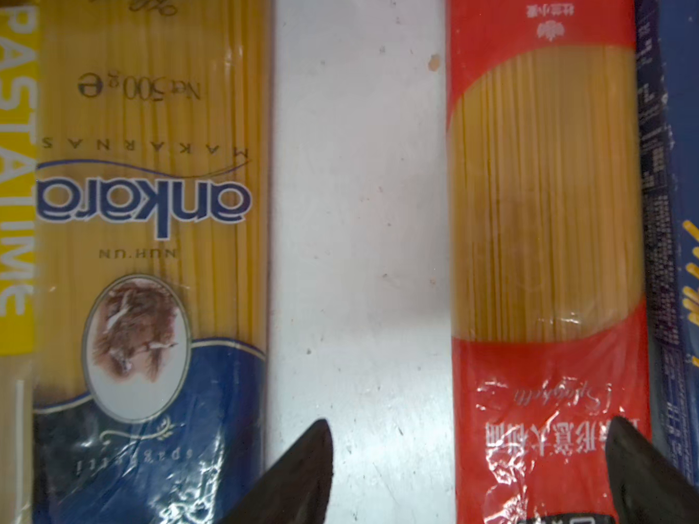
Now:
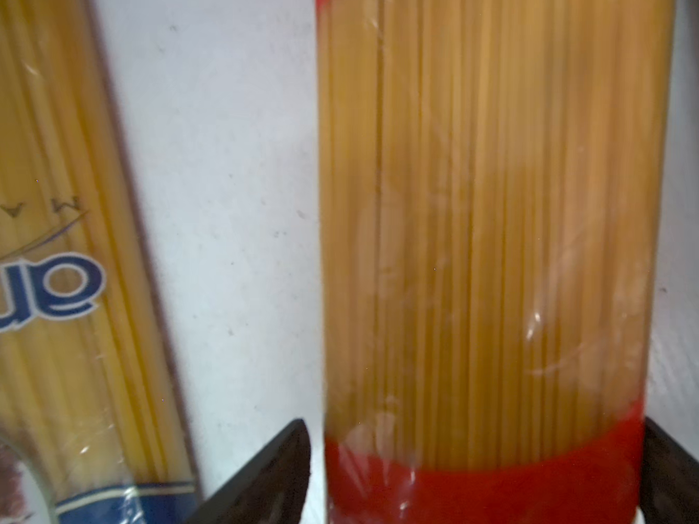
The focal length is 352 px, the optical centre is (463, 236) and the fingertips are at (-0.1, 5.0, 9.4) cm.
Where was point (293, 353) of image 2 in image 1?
[356, 278]
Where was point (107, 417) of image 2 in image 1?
[233, 292]
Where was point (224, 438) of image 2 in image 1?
[293, 330]
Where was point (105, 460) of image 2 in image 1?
[226, 320]
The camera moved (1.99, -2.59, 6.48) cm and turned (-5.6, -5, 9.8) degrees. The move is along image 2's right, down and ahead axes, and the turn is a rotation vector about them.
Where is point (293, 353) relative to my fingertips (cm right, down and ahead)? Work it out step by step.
Match in image 1: (356, 278)
Lens distortion: small
With the camera's turn undone = (356, 278) rotated by (5.6, 5, -9.8) degrees = (395, 257)
Shift in x = 395 - 293 = 102 px
Pixels from centre = 395 - 463 = -68 px
Depth = (focal length * move right - pixels from centre * move ahead) / shift = (352 * 1.99 - (-68) * 6.48) / 102 = (700.48 - (-440.64)) / 102 = 1141.12 / 102 = 11.2 cm
Right of the camera ~ -5.4 cm
Down from the camera ~ 3.5 cm
From the fingertips = (right, down, depth) - fingertips = (-5.4, 3.5, 11.2) - (-0.1, 5.0, 9.4) = (-5.3, -1.5, 1.8) cm
Is that point where the fingertips would close? no
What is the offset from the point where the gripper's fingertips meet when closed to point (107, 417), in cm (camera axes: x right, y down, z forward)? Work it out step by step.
Match in image 1: (233, 292)
Lens distortion: small
With the camera's turn undone = (233, 292) rotated by (5.6, 5, -9.8) degrees = (286, 289)
Shift in x = 286 - 107 = 179 px
Pixels from centre = 286 - 463 = -177 px
Depth = (focal length * move right - pixels from centre * move ahead) / shift = (352 * 1.99 - (-177) * 6.48) / 179 = (700.48 - (-1146.96)) / 179 = 1847.44 / 179 = 10.3 cm
Right of the camera ~ -10.4 cm
Down from the camera ~ 5.0 cm
From the fingertips = (right, down, depth) - fingertips = (-10.4, 5.0, 10.3) - (-0.1, 5.0, 9.4) = (-10.3, 0.0, 0.9) cm
Is that point where the fingertips would close? no
